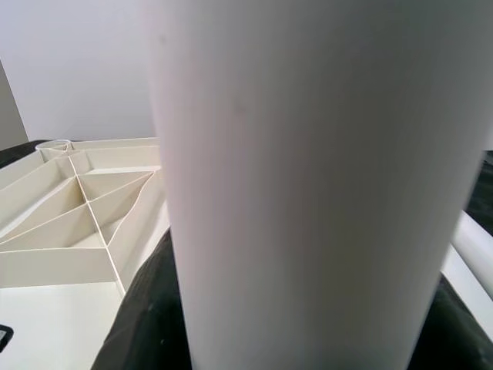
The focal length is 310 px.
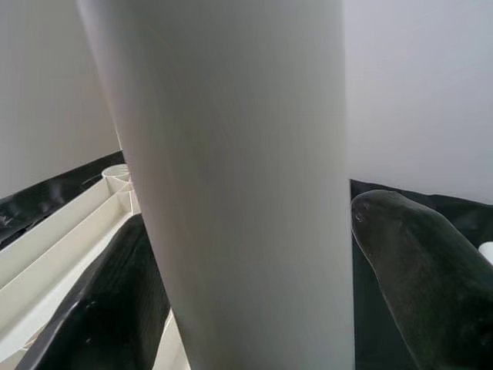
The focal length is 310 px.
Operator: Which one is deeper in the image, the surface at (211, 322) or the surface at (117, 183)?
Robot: That's the surface at (117, 183).
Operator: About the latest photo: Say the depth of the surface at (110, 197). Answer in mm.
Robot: Roughly 505 millimetres from the viewpoint.
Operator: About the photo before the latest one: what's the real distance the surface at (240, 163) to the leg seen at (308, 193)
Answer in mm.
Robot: It's about 11 millimetres.
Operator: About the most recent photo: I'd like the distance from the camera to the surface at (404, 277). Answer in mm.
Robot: 70 millimetres from the camera.
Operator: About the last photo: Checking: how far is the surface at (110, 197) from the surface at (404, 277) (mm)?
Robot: Approximately 505 millimetres.
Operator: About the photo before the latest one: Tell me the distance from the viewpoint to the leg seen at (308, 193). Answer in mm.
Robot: Around 47 millimetres.
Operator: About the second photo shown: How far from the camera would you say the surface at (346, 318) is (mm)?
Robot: 65 millimetres.
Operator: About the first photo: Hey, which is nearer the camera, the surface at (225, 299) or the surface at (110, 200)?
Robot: The nearer one is the surface at (225, 299).
